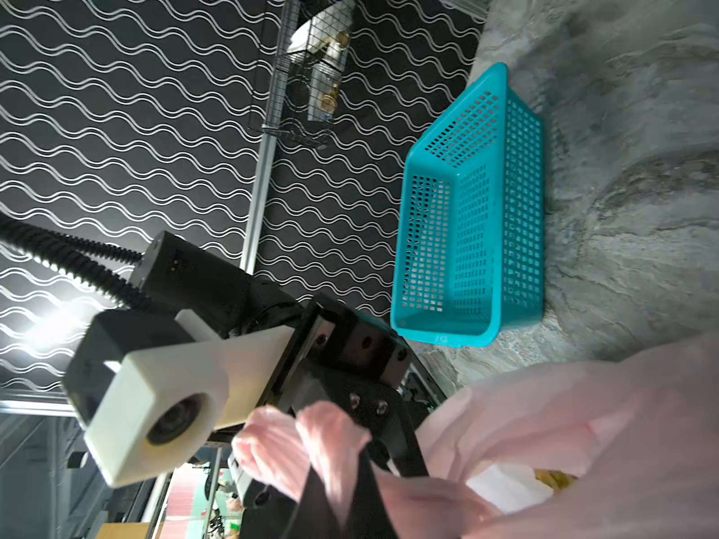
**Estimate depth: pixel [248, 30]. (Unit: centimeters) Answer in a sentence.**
Pixel [248, 30] appears at a camera distance of 55.8cm.

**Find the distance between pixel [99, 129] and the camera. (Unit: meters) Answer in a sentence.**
The distance between the lens and pixel [99, 129] is 0.526m.

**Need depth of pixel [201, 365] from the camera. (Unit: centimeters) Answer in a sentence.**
The camera sees pixel [201, 365] at a depth of 10.6cm.

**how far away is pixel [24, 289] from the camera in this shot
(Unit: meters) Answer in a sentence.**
The estimated depth of pixel [24, 289] from the camera is 0.553m.

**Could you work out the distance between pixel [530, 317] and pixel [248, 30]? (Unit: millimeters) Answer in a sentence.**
The segment joining pixel [530, 317] and pixel [248, 30] has a length of 665mm.

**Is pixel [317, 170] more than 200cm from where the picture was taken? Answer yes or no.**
No

